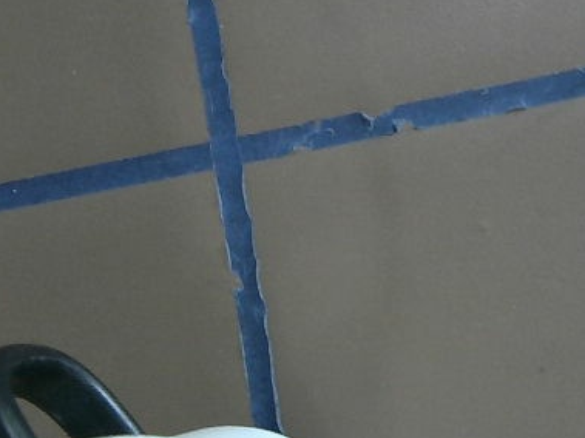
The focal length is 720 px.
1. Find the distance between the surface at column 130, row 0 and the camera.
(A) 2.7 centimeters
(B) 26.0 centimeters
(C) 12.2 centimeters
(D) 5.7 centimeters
(B) 26.0 centimeters
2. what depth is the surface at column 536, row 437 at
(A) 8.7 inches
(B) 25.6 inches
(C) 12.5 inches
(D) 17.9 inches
(A) 8.7 inches
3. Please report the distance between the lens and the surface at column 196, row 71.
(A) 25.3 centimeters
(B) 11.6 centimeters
(A) 25.3 centimeters
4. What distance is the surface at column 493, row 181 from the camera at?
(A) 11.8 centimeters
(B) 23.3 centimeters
(B) 23.3 centimeters
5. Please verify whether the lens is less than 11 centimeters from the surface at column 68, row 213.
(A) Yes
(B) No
(B) No
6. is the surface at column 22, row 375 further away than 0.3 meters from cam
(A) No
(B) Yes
(A) No
